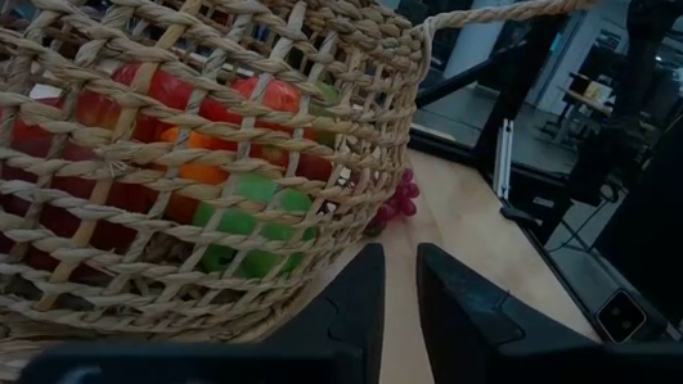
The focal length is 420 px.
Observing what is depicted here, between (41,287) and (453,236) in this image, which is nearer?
(41,287)

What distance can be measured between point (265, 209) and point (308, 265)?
0.212 ft

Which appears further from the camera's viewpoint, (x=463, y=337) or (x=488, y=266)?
(x=488, y=266)

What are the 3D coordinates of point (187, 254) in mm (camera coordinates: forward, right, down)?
(220, -79, 33)

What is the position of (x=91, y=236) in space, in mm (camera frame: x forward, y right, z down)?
(195, -113, 20)

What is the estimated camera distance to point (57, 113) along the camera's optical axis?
0.180 metres

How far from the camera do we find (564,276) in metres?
0.483

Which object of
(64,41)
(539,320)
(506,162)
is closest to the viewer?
(539,320)

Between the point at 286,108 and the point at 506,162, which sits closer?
the point at 286,108

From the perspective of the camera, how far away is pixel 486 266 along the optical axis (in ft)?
1.470

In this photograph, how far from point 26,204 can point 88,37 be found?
8.0 centimetres

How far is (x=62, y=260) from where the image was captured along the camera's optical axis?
0.636ft

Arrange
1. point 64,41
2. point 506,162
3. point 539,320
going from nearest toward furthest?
point 539,320 < point 64,41 < point 506,162

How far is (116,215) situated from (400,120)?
0.608 feet

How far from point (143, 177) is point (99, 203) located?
2.2 centimetres

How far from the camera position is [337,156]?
23.4 centimetres

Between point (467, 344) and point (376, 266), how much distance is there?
0.087 feet

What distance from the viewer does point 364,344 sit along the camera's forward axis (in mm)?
59

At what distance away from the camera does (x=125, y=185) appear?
0.196 m

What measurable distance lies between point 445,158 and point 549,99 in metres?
4.625

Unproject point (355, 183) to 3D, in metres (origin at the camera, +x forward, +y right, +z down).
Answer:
(0.264, 0.009, -0.006)

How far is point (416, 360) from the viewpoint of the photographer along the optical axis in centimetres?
29.8

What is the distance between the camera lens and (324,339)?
0.060m
